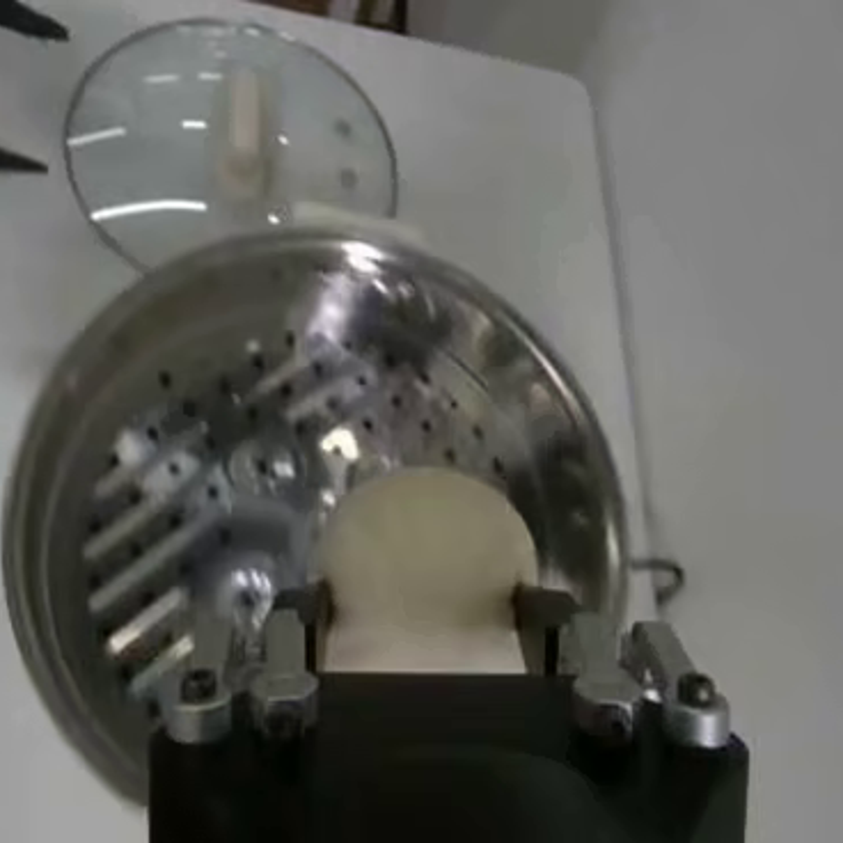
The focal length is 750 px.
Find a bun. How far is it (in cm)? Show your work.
Pixel: (424, 571)
Edge pixels: (326, 570), (539, 570)
Span in pixels = 539 - 326 = 213 px
True span ≈ 6.5 cm
Depth = focal length × true span / span in pixels = 750 × 6.5 / 213 = 22.9 cm
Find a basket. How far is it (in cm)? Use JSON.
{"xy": [198, 528], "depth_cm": 39.8}
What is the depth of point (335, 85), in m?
0.693
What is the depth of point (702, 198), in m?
0.622
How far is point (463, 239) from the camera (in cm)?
68.1
